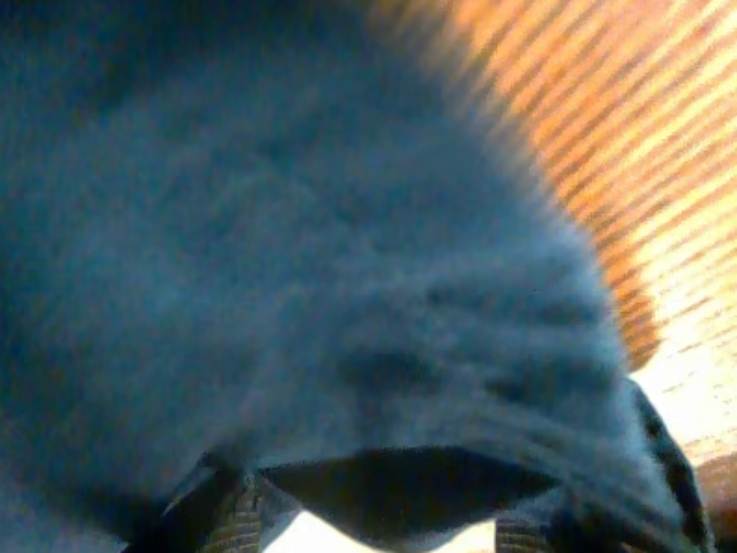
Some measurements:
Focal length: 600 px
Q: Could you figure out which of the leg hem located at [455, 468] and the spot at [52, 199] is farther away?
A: leg hem located at [455, 468]
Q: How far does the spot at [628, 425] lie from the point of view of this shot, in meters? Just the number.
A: 0.08
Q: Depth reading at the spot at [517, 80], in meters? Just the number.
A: 0.05
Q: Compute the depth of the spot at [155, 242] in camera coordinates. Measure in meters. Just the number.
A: 0.06
